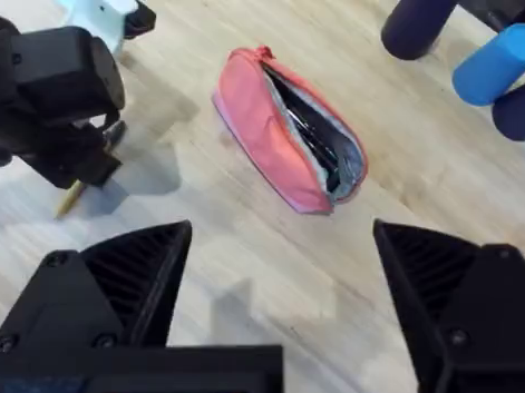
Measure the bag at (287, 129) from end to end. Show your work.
Physical span ≈ 22.5 cm
Edges: (228, 58), (346, 199)
Apparent span = √((346 − 228)² + (199 − 58)²) = 184 px
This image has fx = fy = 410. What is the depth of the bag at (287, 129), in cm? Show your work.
Distance from the camera = focal length × physical span ÷ apparent span = 410 × 22.5 ÷ 184 = 50.1 cm
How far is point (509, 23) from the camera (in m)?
1.650
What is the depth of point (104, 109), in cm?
30.1
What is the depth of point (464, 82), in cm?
57.3
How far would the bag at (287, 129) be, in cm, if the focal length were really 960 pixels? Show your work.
Distance from the camera = focal length × physical span ÷ apparent span = 960 × 22.5 ÷ 184 = 117.4 cm
